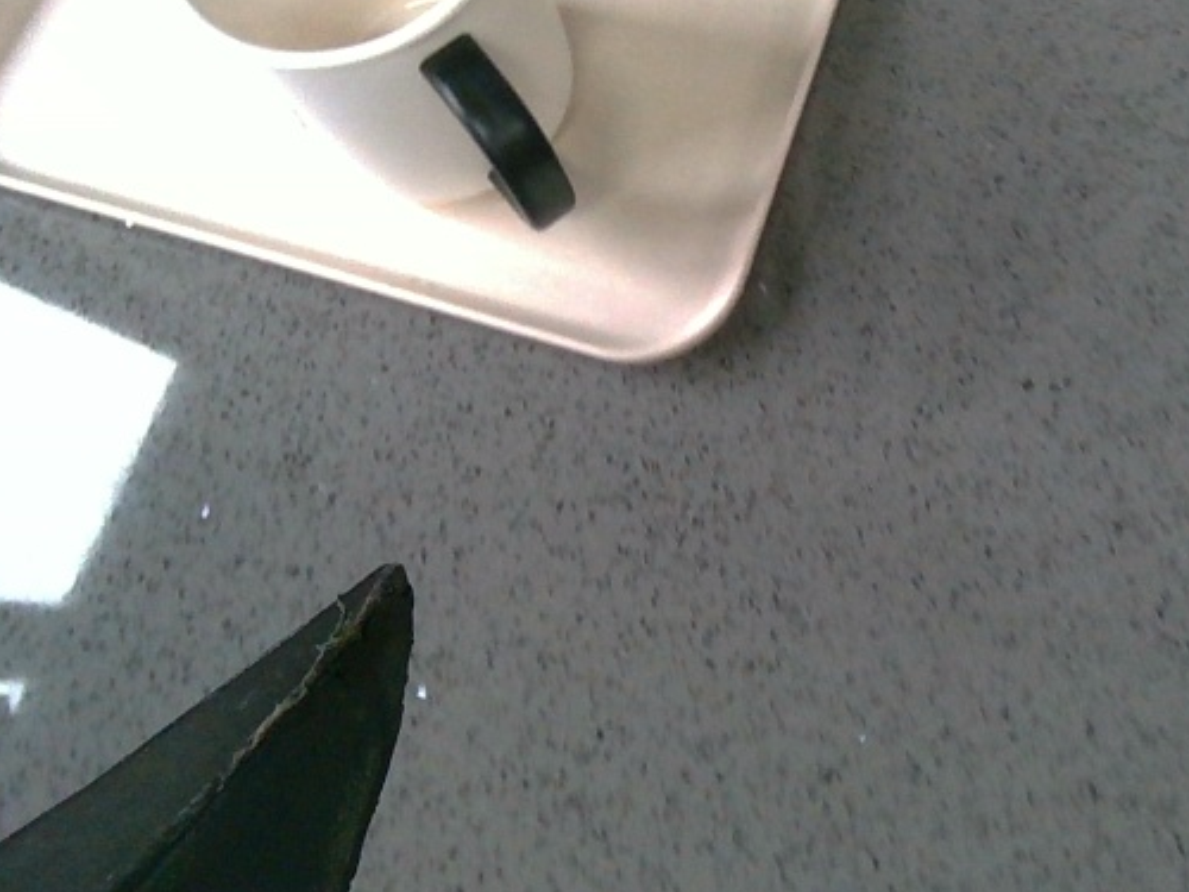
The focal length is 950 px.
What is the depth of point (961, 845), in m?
0.246
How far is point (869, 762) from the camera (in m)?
0.254
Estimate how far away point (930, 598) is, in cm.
26.5
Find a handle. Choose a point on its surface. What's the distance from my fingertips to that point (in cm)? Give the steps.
Where the fingertips would meet: pixel (802, 597), depth ≈ 10.0 cm
Handle: pixel (467, 77), depth ≈ 23.6 cm
Forward = object depth - fingertip depth = 23.6 - 10.0 = 13.6 cm
Right of the fingertips ≈ -7.3 cm
Down from the fingertips ≈ -9.9 cm
Distance = √(forward² + right² + down²) = √(13.6² + (-7.3)² + (-9.9)²) = 18.3 cm
